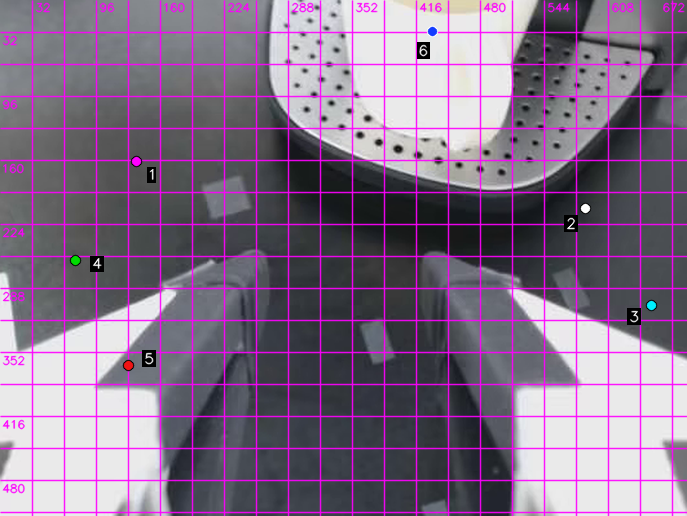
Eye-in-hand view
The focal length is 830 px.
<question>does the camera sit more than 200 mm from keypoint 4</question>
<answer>yes</answer>
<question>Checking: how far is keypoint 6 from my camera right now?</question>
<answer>288 mm</answer>
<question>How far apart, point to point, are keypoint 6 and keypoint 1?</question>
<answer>173 mm</answer>
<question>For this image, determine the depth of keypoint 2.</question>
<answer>382 mm</answer>
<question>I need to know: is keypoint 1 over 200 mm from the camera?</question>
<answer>yes</answer>
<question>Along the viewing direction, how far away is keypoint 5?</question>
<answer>76 mm</answer>
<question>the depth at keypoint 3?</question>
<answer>360 mm</answer>
